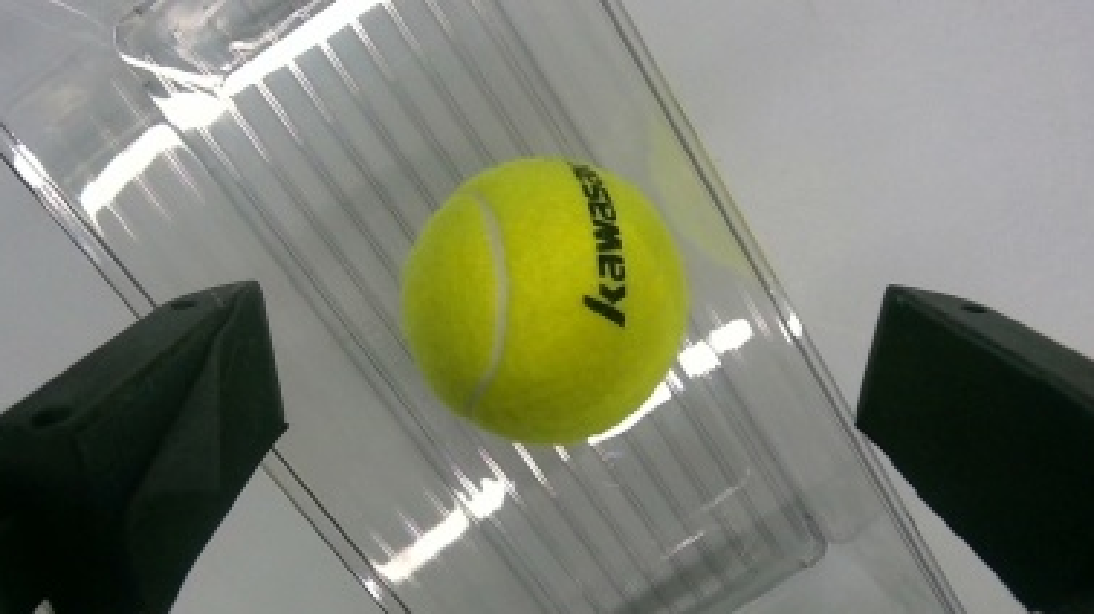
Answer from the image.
estimated width of the ball at pixel [545, 299] ... 6 cm
camera-to-ball at pixel [545, 299] distance ... 12 cm
camera range to the tray at pixel [733, 577] ... 21 cm
